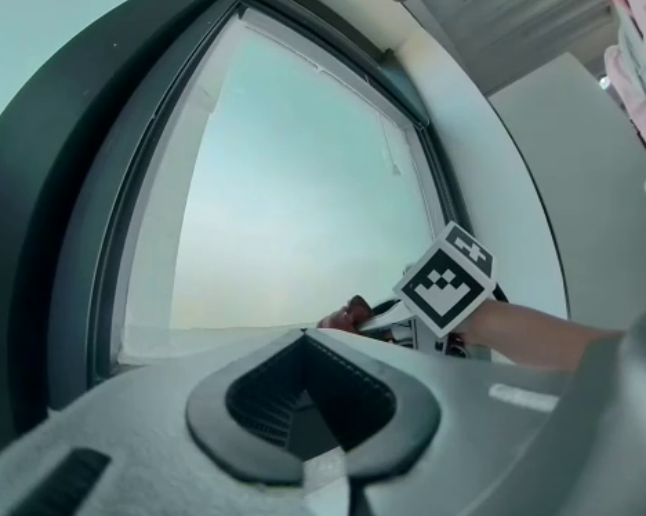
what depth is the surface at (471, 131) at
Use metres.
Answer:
It's about 0.662 m away.
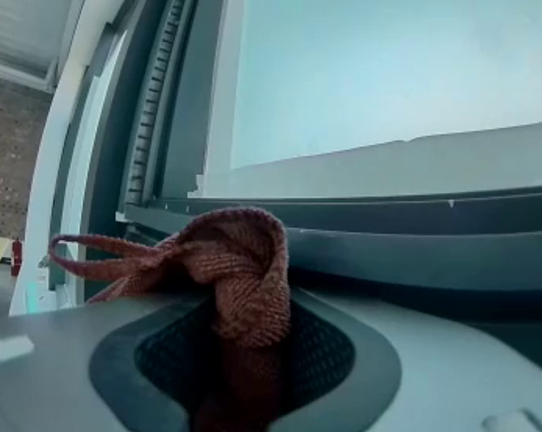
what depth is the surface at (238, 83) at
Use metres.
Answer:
It's about 0.247 m away.
